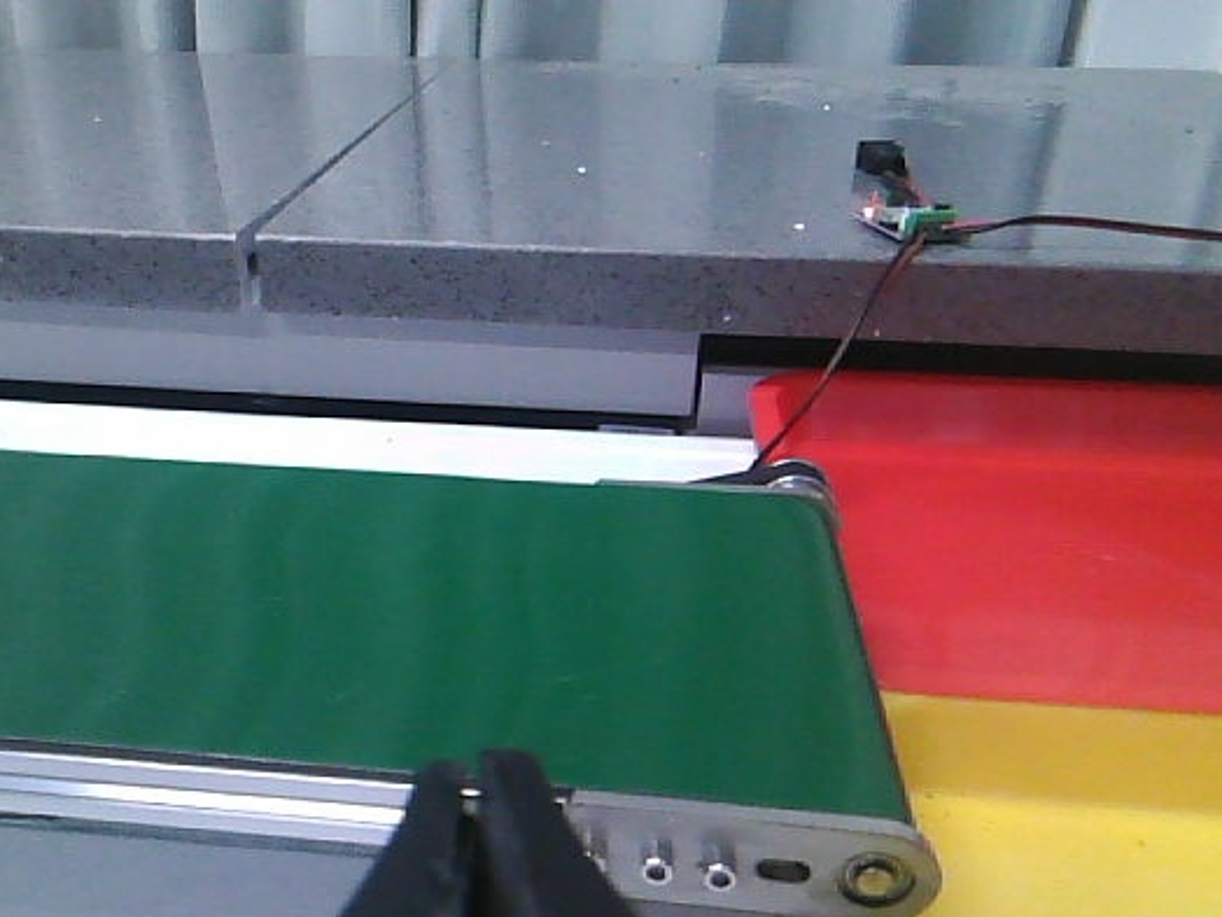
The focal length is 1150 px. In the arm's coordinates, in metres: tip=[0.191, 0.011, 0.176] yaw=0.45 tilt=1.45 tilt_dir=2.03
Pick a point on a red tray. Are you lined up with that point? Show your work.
Red tray: pixel (1010, 537)
Spot straight below the gripper: below the image
Gap right in the image ≈ 0.216 m
Gap up in the image ≈ 0.341 m
Image right, in the arm's axes = (cos(yaw), sin(yaw)) = (cos(0.45), sin(0.45)) = (0.900, 0.435)
Image up, in the arm's axes = (-sin(yaw), cos(yaw)) = (-0.435, 0.900)
Move = gap right · image right + gap up · image up = 0.216 · (0.900, 0.435) + 0.341 · (-0.435, 0.900) = (0.046, 0.401) m
Goal = tip + move = (0.191, 0.011) + (0.046, 0.401) = (0.237, 0.412) m
Distance to move = √(0.046² + 0.401²) = 0.404 m
Lined up (within 0.02 m)? 0.404 ≥ 0.02, so no
